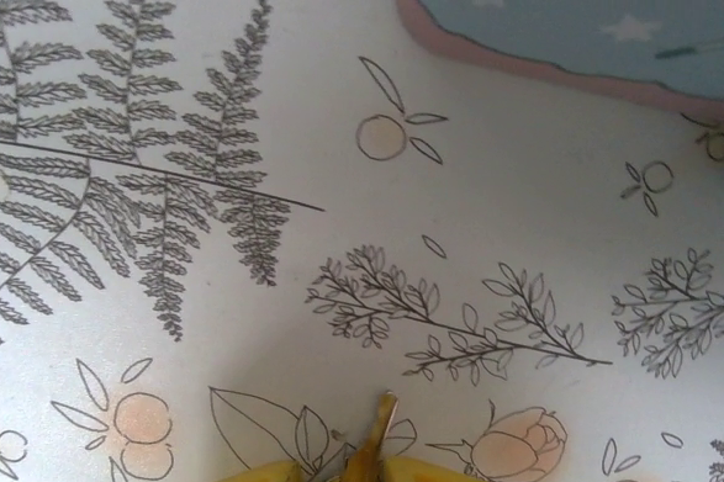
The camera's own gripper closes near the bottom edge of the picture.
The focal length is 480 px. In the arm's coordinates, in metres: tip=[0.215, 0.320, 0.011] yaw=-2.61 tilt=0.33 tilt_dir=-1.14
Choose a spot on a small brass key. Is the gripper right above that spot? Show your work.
Small brass key: pixel (369, 460)
Spot straight below the gripper: (339, 478)
Gap right in the image ≈ 0.006 m
Gap up in the image ≈ 0.004 m
Image right, in the arm's axes = (cos(yaw), sin(yaw)) = (cos(-2.61), sin(-2.61)) = (-0.862, -0.507)
Image up, in the arm's axes = (-sin(yaw), cos(yaw)) = (0.507, -0.862)
Move = gap right * image right + gap up * image up = 0.006 * (-0.862, -0.507) + 0.004 * (0.507, -0.862) = (-0.003, -0.006) m
Goal = tip + move = (0.215, 0.320) + (-0.003, -0.006) = (0.212, 0.314) m
Length of the move = sqrt((-0.003)^2 + (-0.006)^2) = 0.007 m
Lined up (within 0.02 m)? 0.007 < 0.02, so yes
